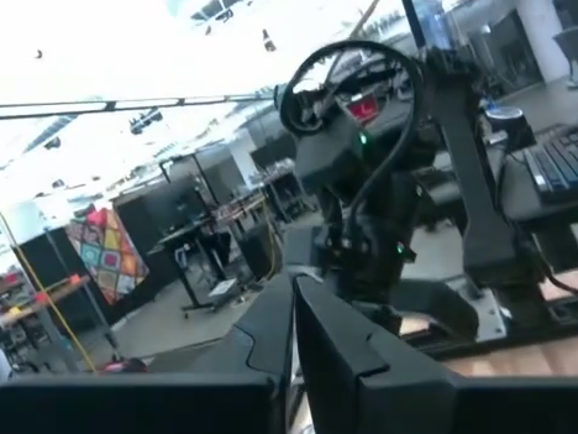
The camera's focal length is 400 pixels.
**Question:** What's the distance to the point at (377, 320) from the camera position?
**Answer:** 31.5 centimeters.

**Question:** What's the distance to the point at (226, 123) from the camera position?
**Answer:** 525.4 centimeters.

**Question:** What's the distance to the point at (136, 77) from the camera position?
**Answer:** 403.9 centimeters.

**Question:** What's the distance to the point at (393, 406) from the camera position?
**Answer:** 4.9 centimeters.

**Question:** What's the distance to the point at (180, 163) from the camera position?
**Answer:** 518.9 centimeters.

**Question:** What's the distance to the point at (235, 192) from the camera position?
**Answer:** 530.7 centimeters.

